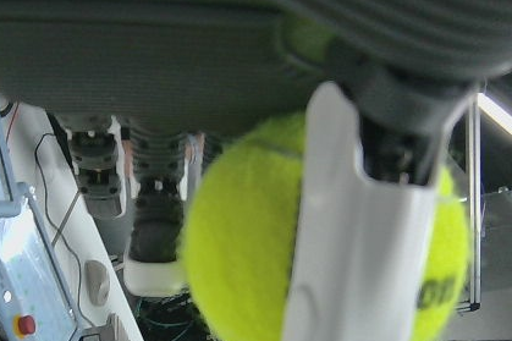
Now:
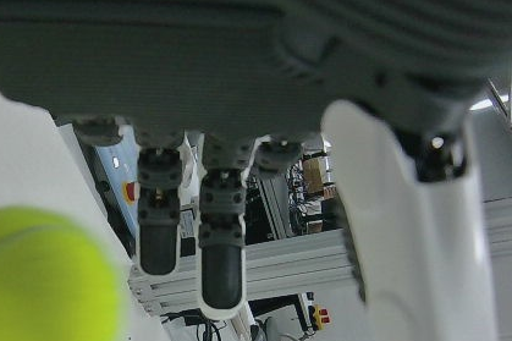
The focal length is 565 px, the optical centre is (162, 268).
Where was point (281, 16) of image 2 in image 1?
on the gripper
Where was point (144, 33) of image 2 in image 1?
on the gripper
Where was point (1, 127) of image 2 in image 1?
out of view
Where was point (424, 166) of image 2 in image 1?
on the gripper
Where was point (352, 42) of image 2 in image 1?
on the gripper
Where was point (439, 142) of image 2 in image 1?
on the gripper
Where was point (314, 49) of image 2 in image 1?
on the gripper
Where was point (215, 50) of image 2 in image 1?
on the gripper
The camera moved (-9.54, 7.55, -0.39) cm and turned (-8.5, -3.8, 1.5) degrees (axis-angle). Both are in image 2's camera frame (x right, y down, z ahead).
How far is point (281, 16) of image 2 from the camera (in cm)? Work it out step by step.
Same point in image 1: it moves with the camera, so can't triangulate
Depth by eye: about 7.2 cm
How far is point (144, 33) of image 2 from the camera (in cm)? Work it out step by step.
Same point in image 1: it moves with the camera, so can't triangulate
Depth by eye: about 7.5 cm
